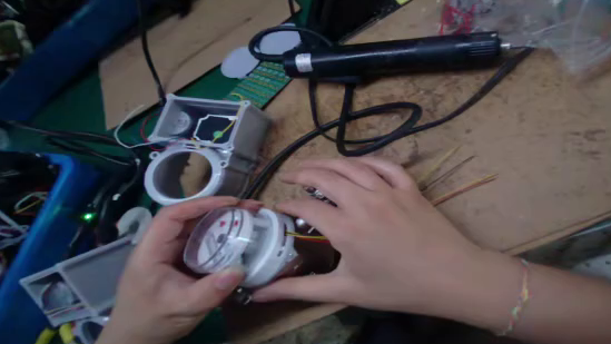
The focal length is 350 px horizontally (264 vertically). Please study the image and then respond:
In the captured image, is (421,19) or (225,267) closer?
(225,267)

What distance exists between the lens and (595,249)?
0.322m

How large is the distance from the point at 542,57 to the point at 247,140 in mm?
280

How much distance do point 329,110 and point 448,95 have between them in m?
0.121

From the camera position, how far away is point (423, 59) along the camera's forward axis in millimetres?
278

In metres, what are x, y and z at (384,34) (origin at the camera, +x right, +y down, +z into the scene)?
(0.085, -0.193, 0.350)

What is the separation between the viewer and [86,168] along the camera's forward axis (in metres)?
0.535

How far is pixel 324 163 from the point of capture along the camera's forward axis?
251mm

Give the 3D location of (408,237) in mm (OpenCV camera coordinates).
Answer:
(64, 53, 207)

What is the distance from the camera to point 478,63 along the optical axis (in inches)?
10.80

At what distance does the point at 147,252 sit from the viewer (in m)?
0.259

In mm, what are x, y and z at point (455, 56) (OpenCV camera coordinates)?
(123, -126, 265)

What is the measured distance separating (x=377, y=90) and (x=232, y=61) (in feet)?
0.820

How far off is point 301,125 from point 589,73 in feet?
0.836

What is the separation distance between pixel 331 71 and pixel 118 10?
530 millimetres

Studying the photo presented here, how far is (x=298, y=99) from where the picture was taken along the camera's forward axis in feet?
1.246

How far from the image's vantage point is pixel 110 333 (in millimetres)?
263

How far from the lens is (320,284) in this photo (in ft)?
0.756

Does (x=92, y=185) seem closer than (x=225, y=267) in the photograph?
No

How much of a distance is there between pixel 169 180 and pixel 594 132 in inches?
15.20

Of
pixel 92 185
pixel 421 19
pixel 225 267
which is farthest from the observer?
pixel 92 185

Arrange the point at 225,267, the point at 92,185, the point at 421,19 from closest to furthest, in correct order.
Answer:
the point at 225,267, the point at 421,19, the point at 92,185
